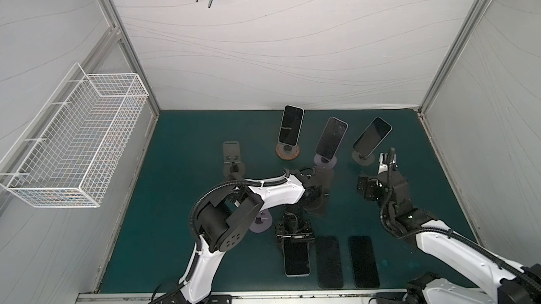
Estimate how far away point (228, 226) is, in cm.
52.0
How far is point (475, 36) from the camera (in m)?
0.969
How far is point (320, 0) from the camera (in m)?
0.903
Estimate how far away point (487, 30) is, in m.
0.913
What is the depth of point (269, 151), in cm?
110.0
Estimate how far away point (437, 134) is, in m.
1.220
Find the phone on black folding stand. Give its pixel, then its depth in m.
(365, 268), 0.822 m
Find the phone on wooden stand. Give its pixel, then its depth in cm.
(294, 114), 100.8 cm
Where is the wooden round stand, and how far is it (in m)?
(287, 152), 1.100 m
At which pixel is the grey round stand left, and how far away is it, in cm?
(233, 169), 105.8 cm
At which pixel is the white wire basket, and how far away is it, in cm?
(69, 159), 69.1 cm
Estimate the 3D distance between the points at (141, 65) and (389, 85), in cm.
101.1
